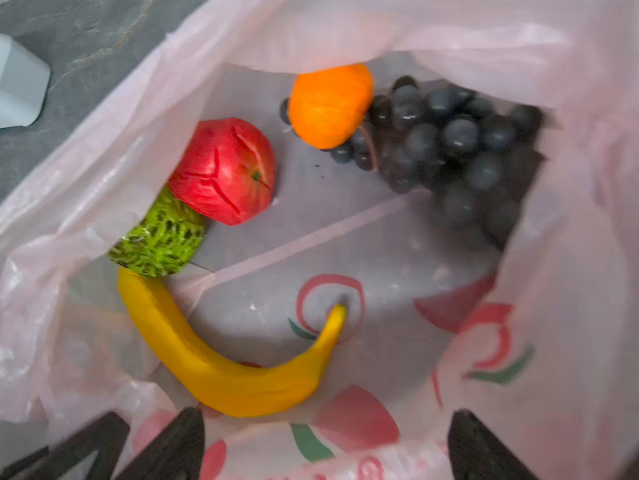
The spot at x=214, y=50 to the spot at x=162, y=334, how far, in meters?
Around 0.186m.
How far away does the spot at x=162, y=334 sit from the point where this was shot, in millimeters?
Around 232mm.
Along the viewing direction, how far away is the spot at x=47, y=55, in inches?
Around 15.0in.
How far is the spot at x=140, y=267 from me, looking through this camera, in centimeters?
Around 23.9cm.
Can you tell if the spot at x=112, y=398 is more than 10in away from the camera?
No.
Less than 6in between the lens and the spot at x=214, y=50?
Yes.
